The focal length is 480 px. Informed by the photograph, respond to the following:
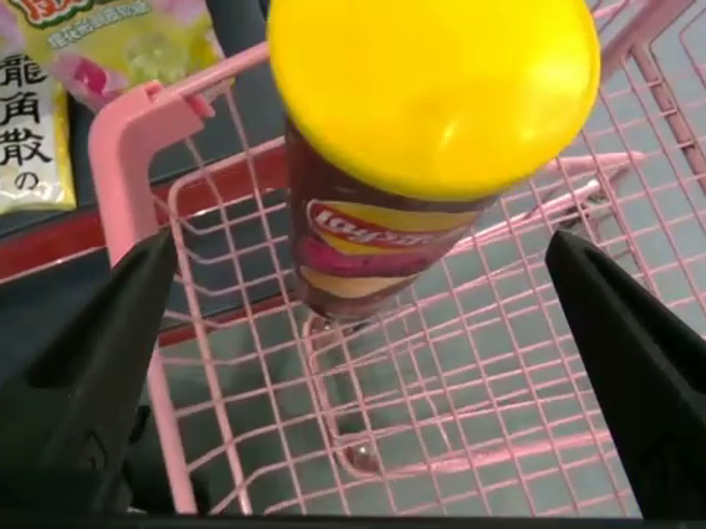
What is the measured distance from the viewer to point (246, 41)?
1.425 feet

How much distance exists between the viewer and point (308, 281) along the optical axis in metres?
0.23

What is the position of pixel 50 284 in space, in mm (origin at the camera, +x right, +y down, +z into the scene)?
(-529, 35, 815)

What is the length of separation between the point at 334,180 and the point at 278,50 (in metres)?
0.03

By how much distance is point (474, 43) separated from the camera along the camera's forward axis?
9.8 centimetres

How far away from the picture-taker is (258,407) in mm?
878

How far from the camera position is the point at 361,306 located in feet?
0.80

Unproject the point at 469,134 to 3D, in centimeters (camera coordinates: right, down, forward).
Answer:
(2.3, -2.5, 9.6)

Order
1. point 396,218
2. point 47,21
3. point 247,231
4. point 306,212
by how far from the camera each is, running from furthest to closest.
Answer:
point 247,231, point 47,21, point 306,212, point 396,218

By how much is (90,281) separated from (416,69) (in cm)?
85.4

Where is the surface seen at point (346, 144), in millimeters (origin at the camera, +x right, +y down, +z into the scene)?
(-1, -23, 94)

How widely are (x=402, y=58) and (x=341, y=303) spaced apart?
152 mm

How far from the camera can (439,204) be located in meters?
0.11

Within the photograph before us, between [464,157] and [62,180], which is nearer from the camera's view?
[464,157]

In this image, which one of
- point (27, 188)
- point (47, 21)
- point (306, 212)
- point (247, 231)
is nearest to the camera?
point (306, 212)

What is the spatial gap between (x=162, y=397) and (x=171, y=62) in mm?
288

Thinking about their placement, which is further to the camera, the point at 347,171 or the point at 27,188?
the point at 27,188

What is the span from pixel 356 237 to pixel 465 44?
0.06m

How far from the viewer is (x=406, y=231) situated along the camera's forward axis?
0.426 ft

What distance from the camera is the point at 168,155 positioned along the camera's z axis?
41.4cm

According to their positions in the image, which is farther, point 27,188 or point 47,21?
point 27,188

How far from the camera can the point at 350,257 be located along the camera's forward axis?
0.533ft

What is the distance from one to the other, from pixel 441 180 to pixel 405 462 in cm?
79.9
